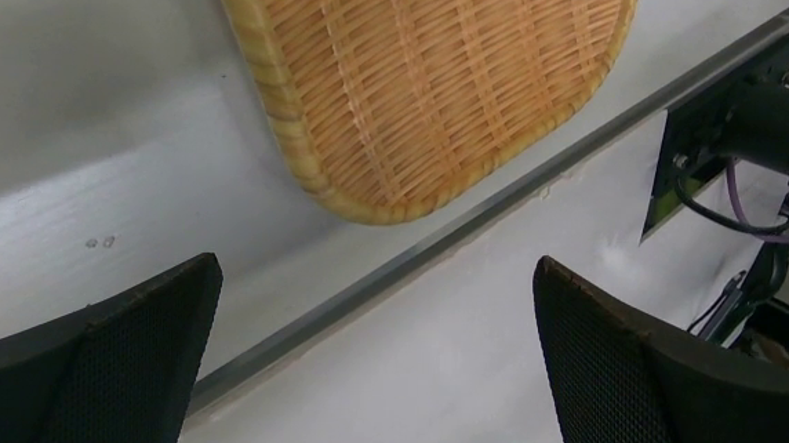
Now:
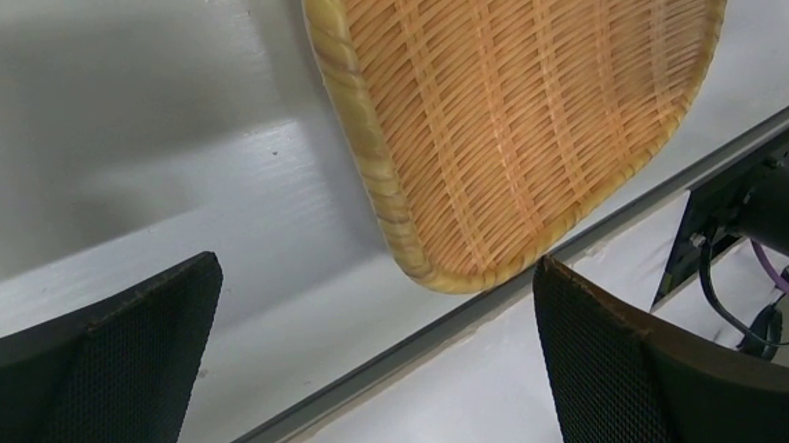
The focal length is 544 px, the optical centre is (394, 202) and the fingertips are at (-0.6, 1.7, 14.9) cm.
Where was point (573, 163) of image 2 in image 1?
[492, 106]
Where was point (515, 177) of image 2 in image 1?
[429, 110]
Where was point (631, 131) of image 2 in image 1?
[553, 83]
